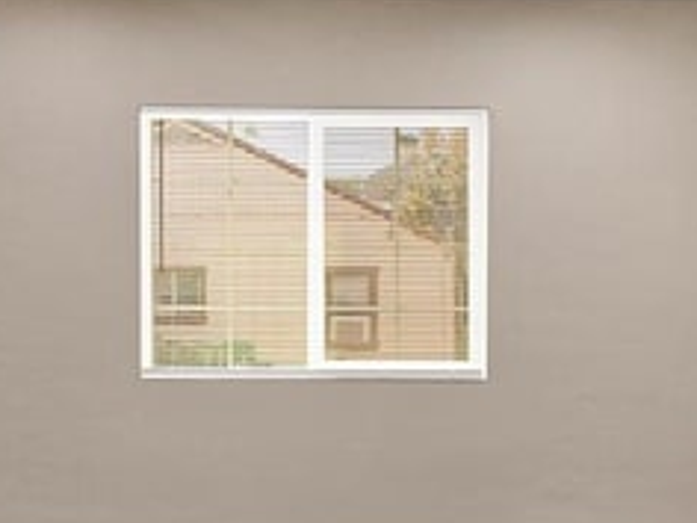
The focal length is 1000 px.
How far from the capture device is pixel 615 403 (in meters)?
4.46

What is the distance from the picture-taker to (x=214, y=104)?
4516 millimetres

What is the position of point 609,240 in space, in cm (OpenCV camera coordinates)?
(117, -8, 451)

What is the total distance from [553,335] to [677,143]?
1027 mm

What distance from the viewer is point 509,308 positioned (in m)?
4.48

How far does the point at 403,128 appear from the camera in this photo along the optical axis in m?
4.63

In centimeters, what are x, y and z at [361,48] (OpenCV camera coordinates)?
(6, -94, 455)

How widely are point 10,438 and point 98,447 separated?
1.29ft

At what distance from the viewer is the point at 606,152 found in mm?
4537

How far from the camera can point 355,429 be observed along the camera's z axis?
4461 millimetres

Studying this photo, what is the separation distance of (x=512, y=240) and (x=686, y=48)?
3.82ft

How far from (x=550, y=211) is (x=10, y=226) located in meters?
2.41

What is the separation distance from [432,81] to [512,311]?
109 cm

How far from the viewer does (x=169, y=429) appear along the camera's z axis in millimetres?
4432

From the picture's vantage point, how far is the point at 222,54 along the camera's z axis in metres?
4.52

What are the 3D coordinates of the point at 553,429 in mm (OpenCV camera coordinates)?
(921, 762, 4452)

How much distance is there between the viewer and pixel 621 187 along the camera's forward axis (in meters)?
4.53

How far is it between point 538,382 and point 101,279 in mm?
2009
